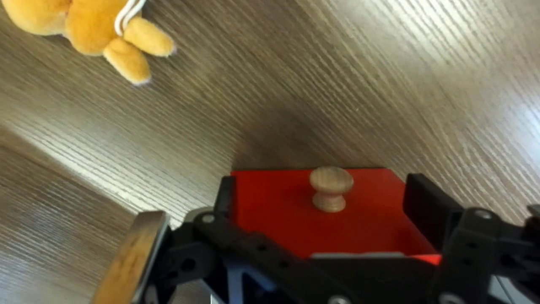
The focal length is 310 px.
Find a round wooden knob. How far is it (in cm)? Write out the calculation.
Location: (330, 180)
Opposite edges: (331, 166), (331, 212)
Size in pixels = 212 - 166 = 46 px
True size ≈ 2.6 cm
Distance from the camera = focal length · true size / size in pixels = 310 · 2.6 / 46 = 17.5 cm
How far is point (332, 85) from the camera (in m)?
0.197
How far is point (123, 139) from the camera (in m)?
0.207
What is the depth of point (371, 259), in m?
0.095
